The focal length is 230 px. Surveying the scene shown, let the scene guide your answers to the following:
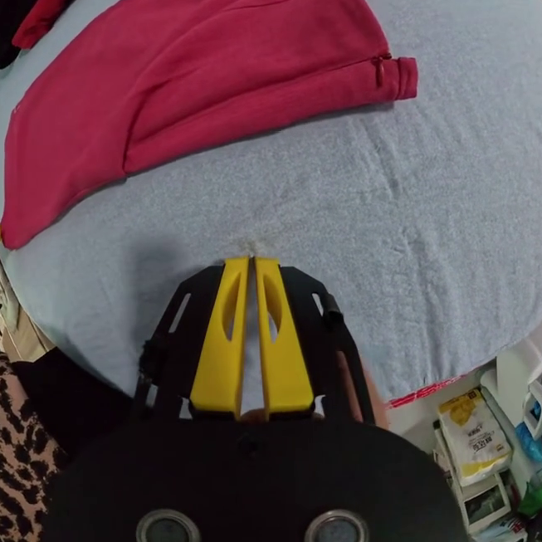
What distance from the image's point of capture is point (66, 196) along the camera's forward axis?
20.9cm

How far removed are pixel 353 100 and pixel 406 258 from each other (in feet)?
0.459

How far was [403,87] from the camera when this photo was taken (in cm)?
12.6

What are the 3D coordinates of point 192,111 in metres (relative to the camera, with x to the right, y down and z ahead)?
(-0.066, -0.139, 0.165)

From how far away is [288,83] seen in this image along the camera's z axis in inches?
5.79

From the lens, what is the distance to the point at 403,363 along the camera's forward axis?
214mm

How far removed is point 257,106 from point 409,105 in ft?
0.446

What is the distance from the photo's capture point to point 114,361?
0.976ft

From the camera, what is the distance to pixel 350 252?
0.199 meters

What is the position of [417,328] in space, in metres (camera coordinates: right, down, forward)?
(0.147, 0.056, 0.203)

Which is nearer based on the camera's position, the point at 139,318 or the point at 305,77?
the point at 305,77

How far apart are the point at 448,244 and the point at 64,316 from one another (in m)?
0.554

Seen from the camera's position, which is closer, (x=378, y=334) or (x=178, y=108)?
(x=178, y=108)

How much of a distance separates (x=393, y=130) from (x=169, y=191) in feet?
0.721

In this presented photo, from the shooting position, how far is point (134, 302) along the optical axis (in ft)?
0.844

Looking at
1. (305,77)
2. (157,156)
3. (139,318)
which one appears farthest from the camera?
(139,318)

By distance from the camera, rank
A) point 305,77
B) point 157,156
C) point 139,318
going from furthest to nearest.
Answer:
point 139,318, point 157,156, point 305,77

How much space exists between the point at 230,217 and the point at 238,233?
0.018 meters

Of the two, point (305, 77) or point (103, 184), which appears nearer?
point (305, 77)

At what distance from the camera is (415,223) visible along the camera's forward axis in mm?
182

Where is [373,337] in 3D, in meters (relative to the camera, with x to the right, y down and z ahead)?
(0.103, 0.066, 0.214)

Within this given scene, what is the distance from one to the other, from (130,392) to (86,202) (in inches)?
11.88

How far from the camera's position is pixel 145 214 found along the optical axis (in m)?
0.225
